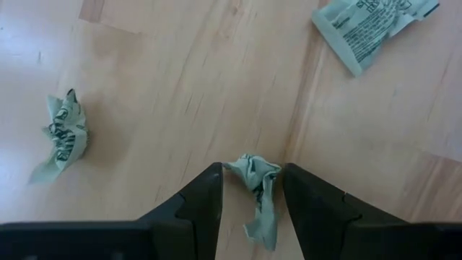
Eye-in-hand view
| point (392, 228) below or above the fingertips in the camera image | below |
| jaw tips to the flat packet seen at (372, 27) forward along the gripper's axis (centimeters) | 2.2 |
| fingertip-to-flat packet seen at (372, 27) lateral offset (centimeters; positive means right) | 5.5 |
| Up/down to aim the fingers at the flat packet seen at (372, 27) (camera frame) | up |
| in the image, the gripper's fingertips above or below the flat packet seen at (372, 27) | below |
